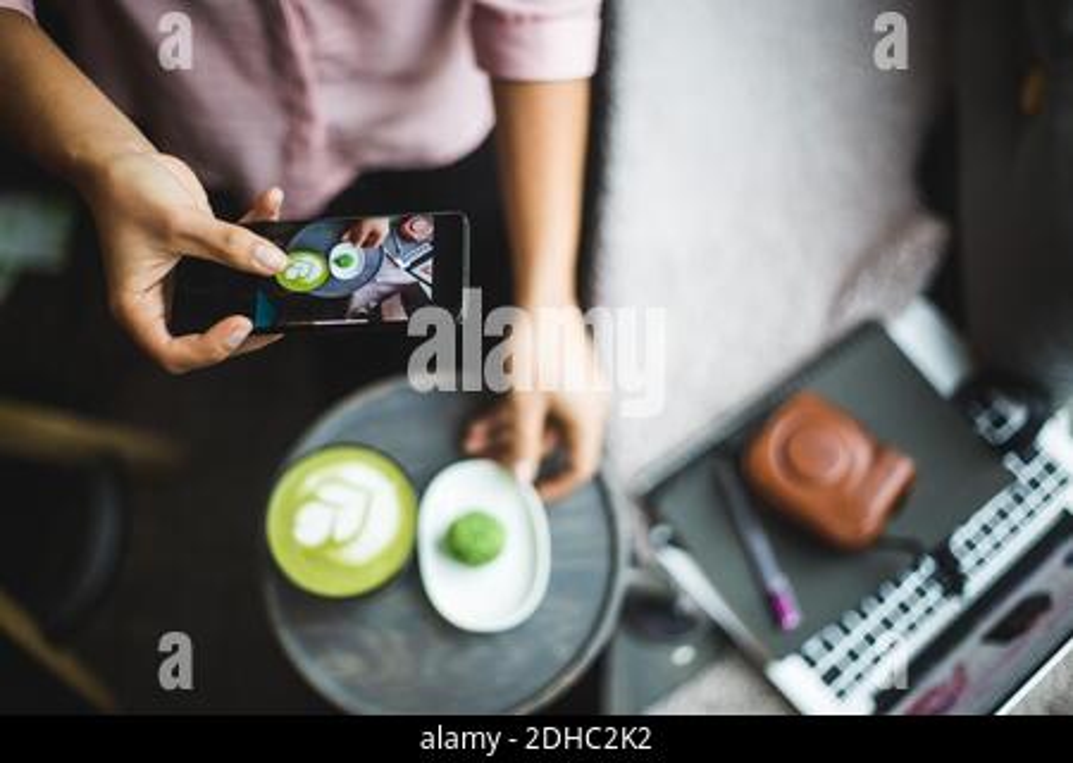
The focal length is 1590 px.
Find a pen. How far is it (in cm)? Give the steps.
Position in the image: (757, 547)
Opposite edges: (716, 458), (795, 628)
Size in pixels = √((795 − 716)² + (628 − 458)²) = 187 px
Real size ≈ 12.4 cm
Distance from the camera = focal length × real size / size in pixels = 1590 × 12.4 / 187 = 105.4 cm
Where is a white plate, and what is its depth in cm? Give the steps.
Position in the image: (506, 571)
Opposite edges: (473, 461), (497, 630)
Size in pixels = √((497 − 473)² + (630 − 461)²) = 171 px
Real size ≈ 11.6 cm
Distance from the camera = focal length × real size / size in pixels = 1590 × 11.6 / 171 = 107.9 cm
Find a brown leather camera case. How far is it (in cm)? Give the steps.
Position in the image: (828, 473)
Opposite edges: (761, 430), (890, 513)
Size in pixels = √((890 − 761)² + (513 − 430)²) = 153 px
Real size ≈ 10.0 cm
Distance from the camera = focal length × real size / size in pixels = 1590 × 10.0 / 153 = 103.9 cm
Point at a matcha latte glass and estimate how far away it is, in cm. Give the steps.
Position in the image: (342, 520)
Opposite edges: (289, 578), (397, 463)
Size in pixels = √((397 − 289)² + (578 − 463)²) = 158 px
Real size ≈ 10.5 cm
Distance from the camera = focal length × real size / size in pixels = 1590 × 10.5 / 158 = 105.7 cm
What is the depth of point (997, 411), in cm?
108.5
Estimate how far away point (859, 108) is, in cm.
107.7
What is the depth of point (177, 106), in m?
0.936
